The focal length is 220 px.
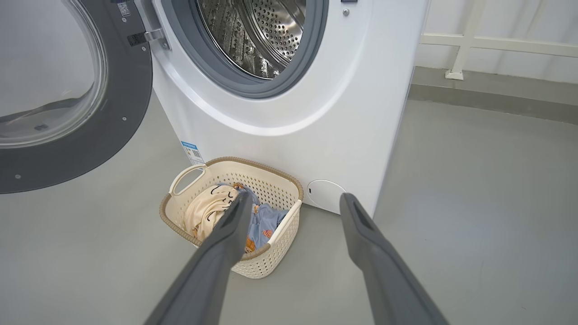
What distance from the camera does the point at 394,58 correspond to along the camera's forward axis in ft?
0.90

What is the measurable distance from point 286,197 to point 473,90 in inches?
34.54

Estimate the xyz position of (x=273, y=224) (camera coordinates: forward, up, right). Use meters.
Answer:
(0.458, -0.130, -0.028)

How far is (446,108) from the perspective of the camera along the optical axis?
889mm

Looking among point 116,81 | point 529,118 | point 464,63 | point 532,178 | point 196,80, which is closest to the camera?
point 116,81

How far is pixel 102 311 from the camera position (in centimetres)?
43.2

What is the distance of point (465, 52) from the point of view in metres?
0.85

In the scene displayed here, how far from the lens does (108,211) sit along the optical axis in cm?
63.8

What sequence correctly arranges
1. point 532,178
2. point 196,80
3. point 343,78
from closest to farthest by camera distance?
point 343,78 → point 196,80 → point 532,178

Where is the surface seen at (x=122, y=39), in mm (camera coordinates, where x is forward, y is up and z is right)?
(394, 223, -301)

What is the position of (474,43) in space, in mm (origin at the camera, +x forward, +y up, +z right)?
(824, 454, 719)

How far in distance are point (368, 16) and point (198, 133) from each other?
1.539 ft

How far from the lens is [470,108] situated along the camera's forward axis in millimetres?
880

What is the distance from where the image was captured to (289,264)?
0.47 metres

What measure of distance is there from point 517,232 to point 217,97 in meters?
0.72

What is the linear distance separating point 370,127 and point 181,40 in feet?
1.29

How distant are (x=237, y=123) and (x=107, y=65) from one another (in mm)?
256

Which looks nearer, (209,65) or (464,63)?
(209,65)

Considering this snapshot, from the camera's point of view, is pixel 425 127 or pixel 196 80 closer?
pixel 196 80

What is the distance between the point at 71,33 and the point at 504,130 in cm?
120.0

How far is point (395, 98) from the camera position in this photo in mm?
302

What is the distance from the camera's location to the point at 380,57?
28.1cm

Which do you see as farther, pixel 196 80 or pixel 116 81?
pixel 196 80
